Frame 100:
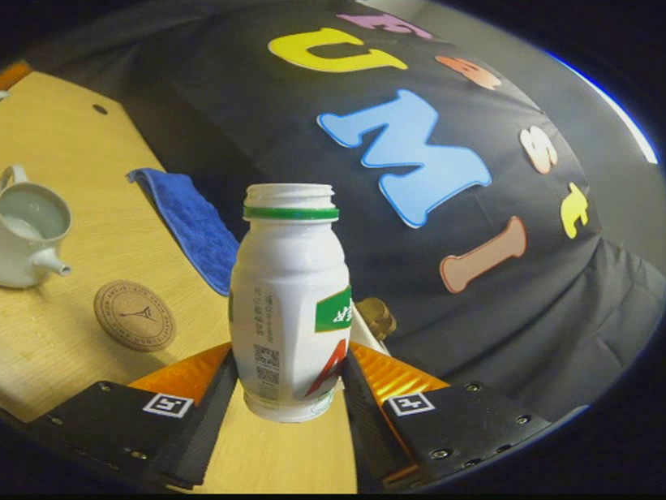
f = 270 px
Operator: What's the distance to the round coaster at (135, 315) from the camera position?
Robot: Approximately 15.3 cm
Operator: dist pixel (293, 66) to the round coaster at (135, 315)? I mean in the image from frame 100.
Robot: Approximately 56.1 cm
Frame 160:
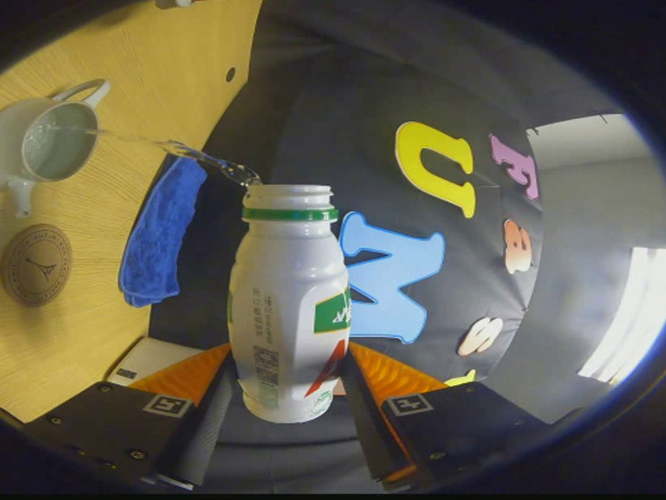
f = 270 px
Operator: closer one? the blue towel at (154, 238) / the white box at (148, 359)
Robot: The blue towel
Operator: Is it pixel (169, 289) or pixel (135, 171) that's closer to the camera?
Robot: Pixel (135, 171)
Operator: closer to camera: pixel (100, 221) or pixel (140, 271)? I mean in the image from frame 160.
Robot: Pixel (100, 221)
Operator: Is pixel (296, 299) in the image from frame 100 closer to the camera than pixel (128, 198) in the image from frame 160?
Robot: Yes
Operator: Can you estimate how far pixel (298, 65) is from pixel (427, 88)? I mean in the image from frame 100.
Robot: Approximately 28.0 cm
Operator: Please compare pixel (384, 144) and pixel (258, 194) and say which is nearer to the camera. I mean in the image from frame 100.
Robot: Pixel (258, 194)
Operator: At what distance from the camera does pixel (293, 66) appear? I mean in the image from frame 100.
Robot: Approximately 40.7 cm
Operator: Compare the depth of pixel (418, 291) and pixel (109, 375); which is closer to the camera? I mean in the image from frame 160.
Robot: Pixel (109, 375)
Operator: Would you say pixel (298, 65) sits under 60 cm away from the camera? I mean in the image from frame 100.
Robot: Yes
